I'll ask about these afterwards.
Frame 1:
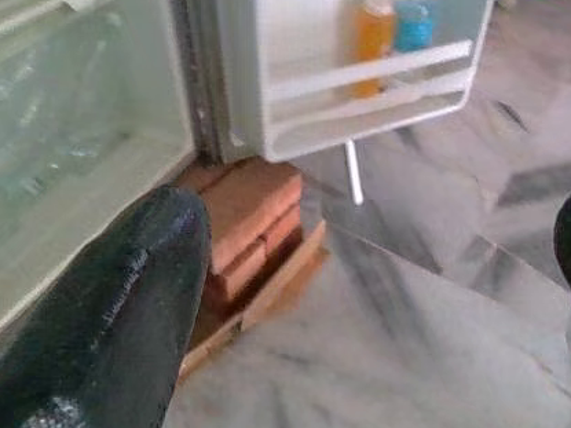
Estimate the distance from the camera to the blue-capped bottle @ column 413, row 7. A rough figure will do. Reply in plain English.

28 inches or so.

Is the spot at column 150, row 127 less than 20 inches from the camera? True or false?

false

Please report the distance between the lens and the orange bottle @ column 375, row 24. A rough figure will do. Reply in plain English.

Depth: 28 inches.

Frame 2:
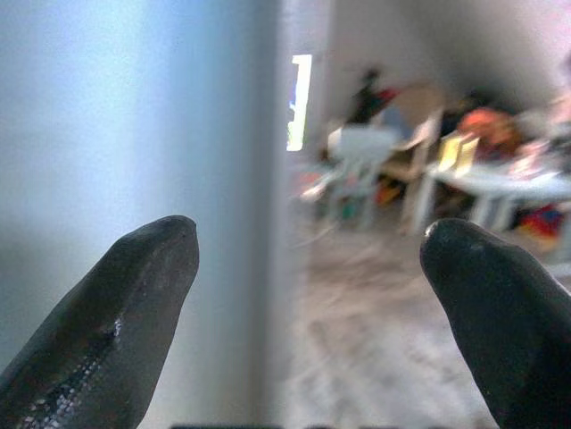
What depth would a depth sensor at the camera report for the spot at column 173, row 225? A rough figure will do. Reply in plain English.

Roughly 4 inches from the viewpoint.

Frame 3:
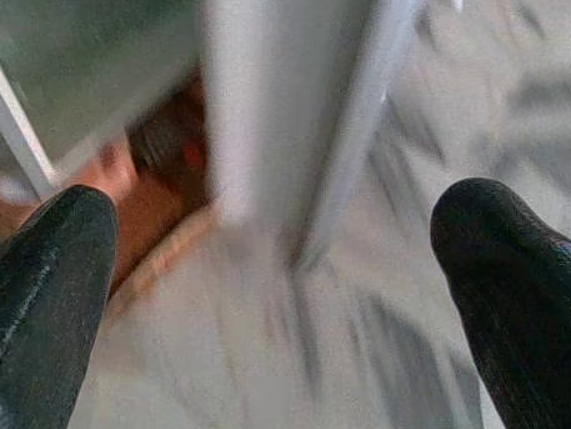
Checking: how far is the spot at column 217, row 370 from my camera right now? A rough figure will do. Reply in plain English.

30 inches, roughly.

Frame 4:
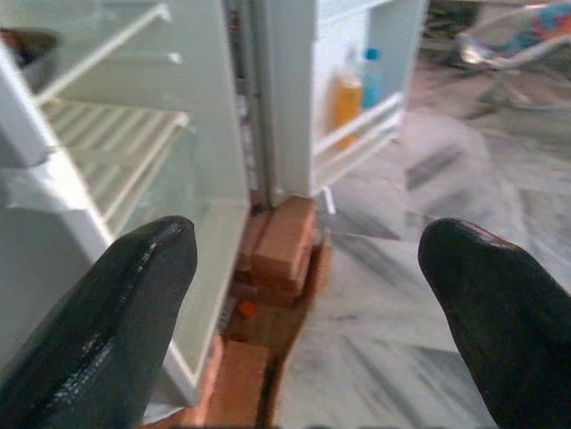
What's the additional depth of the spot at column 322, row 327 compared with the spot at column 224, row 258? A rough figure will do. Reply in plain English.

It's 7 inches deeper.

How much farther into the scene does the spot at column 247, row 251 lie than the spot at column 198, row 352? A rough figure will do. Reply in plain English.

Just about 8 inches.

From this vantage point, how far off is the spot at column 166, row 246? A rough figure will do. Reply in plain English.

Somewhere near 3 inches.

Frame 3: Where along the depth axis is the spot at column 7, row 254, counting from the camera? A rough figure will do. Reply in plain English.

It's about 3 inches away.

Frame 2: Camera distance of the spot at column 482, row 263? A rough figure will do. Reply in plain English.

Maybe 3 inches.

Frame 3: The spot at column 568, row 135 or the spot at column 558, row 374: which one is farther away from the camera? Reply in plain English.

The spot at column 568, row 135 sits farther back.

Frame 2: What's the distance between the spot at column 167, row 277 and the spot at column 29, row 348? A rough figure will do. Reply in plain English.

approx 1 inch

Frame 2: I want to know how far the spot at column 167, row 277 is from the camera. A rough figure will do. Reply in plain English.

I'd estimate 3 inches.

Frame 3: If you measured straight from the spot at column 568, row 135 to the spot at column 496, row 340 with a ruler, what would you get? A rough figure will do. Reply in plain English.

Approximately 43 inches.

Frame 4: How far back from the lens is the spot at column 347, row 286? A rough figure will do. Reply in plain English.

36 inches.

